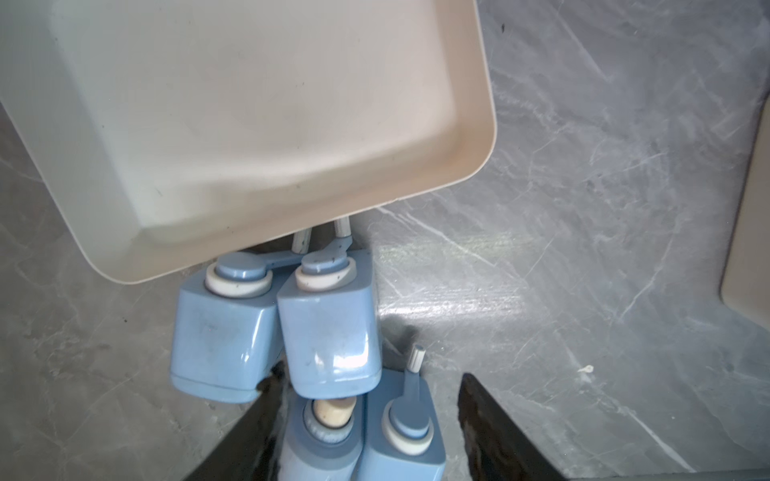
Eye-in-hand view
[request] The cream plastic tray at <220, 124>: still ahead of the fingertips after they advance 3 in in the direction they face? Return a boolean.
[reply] True
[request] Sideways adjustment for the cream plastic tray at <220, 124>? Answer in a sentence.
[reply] Laterally, the cream plastic tray at <220, 124> lies away from the gripper tips by 11.1 cm to the left.
